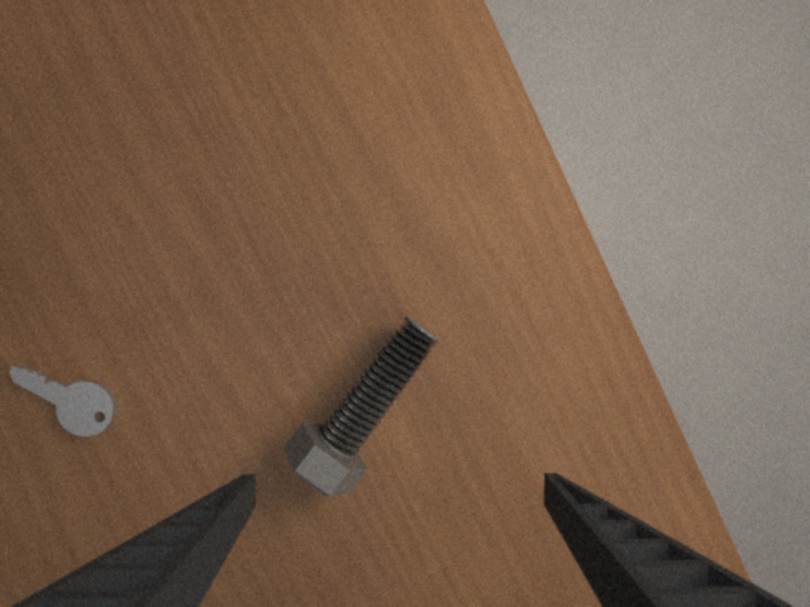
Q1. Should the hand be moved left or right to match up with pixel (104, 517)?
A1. Left

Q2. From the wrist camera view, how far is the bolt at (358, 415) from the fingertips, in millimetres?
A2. 49 mm

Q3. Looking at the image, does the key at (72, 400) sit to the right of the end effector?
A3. No

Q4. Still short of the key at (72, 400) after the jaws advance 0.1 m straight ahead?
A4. No

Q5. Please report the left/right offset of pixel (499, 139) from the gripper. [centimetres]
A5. Right by 3.7 cm

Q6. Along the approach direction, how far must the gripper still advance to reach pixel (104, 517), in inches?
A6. 2.5 in

